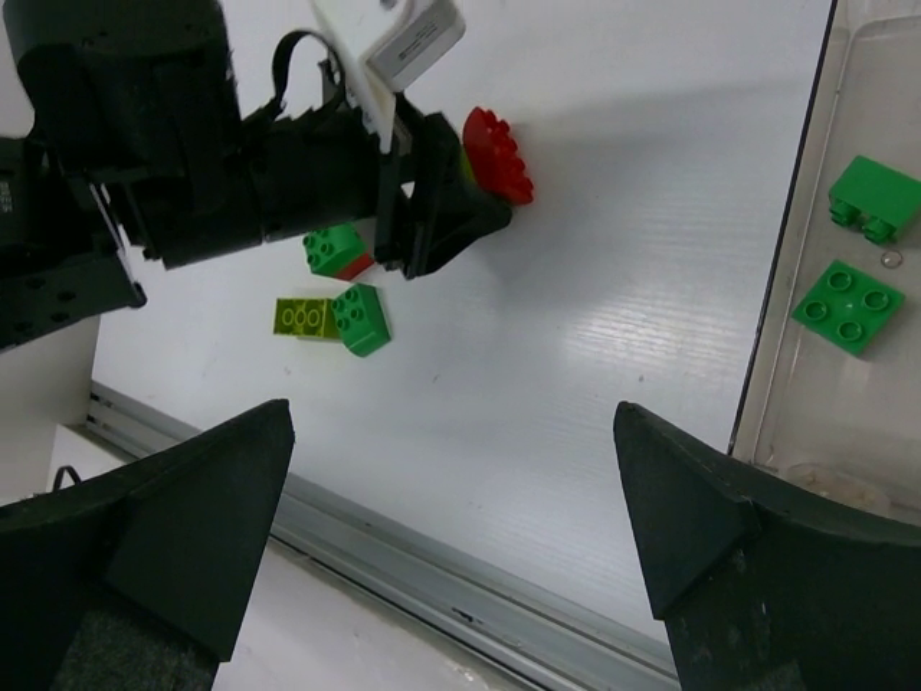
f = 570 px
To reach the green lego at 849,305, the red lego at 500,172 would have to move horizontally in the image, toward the right.
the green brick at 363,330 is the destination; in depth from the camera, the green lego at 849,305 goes farther
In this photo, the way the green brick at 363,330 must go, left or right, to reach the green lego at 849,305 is right.
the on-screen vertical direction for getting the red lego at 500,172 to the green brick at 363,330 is down
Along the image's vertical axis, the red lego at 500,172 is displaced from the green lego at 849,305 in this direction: up.
